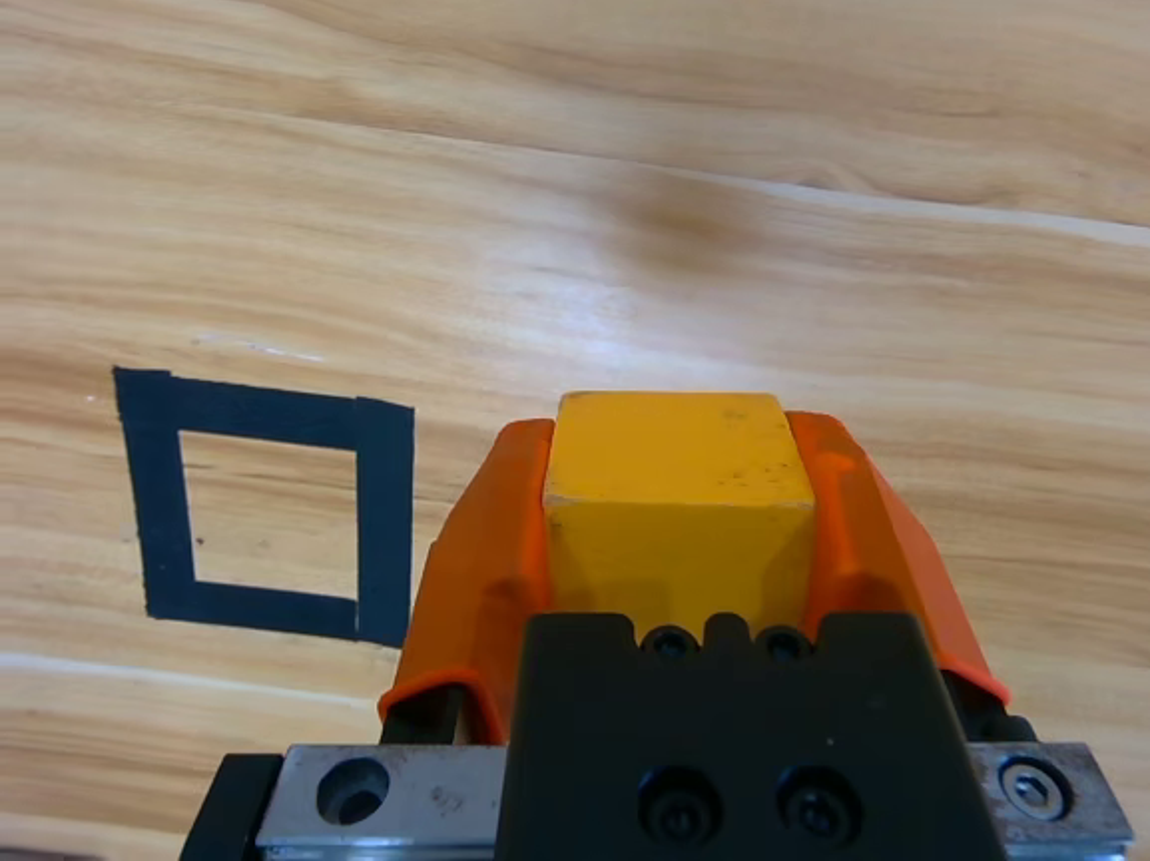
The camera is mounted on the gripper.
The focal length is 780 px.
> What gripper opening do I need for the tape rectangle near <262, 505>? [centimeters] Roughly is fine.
around 10 centimeters
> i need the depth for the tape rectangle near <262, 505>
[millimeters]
around 277 millimeters
